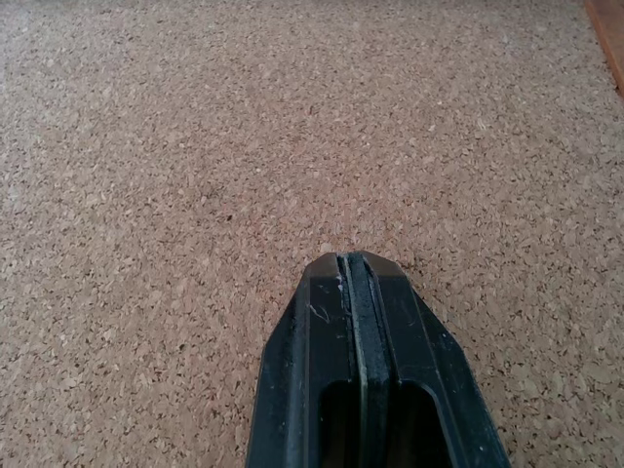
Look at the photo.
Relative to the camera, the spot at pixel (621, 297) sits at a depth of 9.8 cm.
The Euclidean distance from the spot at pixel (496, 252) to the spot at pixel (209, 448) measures 8.9 cm.
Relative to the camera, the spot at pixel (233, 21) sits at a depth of 16.1 cm.
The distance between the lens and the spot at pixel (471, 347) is 9.5 cm.
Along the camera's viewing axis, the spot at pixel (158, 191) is 12.2 cm out.
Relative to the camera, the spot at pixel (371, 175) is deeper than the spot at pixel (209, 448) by 3.3 cm.
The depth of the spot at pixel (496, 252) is 10.6 cm.
